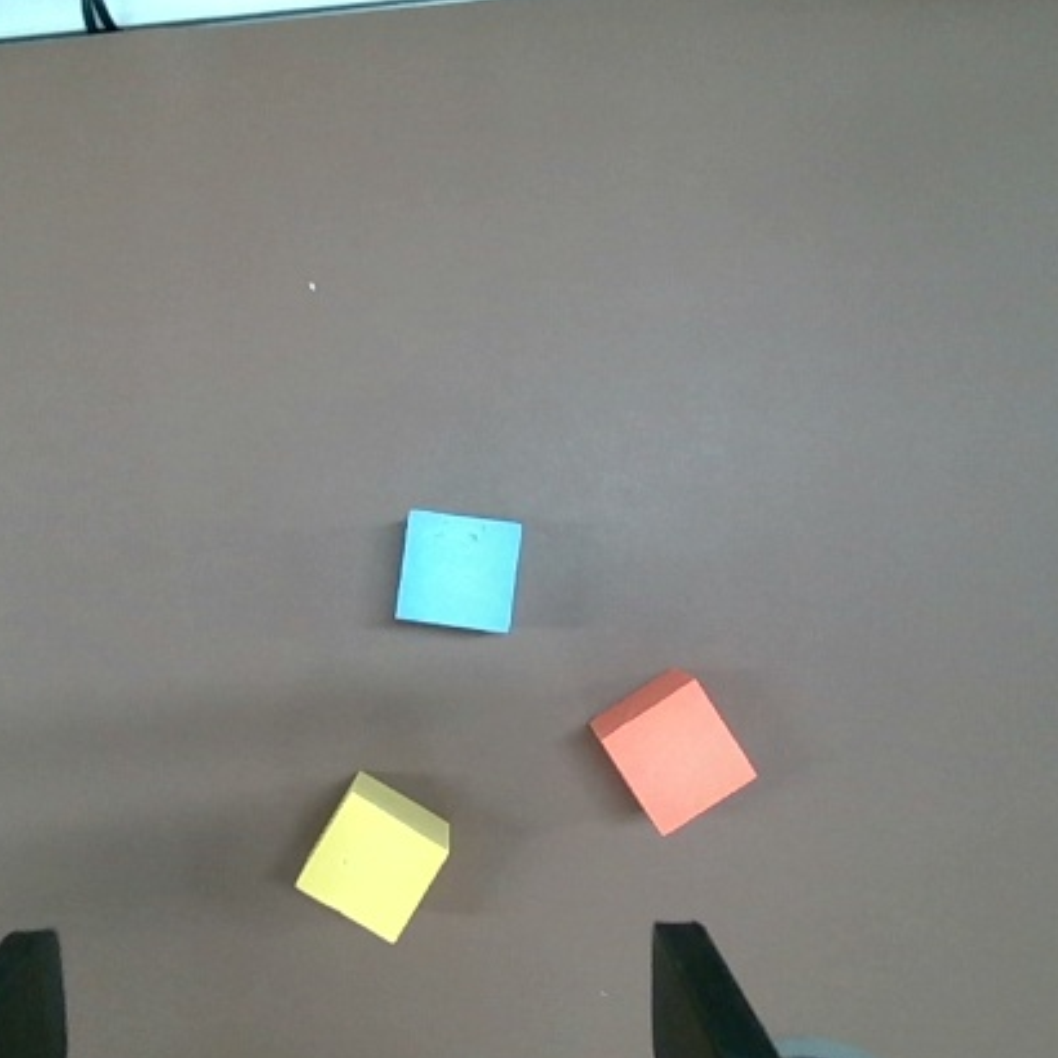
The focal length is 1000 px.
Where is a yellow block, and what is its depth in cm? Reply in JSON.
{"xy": [380, 852], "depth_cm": 53.2}
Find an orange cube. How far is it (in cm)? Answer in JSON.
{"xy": [672, 749], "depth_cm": 53.7}
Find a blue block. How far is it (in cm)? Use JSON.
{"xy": [460, 561], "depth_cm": 53.2}
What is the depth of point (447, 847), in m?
0.536
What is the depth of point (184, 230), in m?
0.591
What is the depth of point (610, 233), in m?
0.586
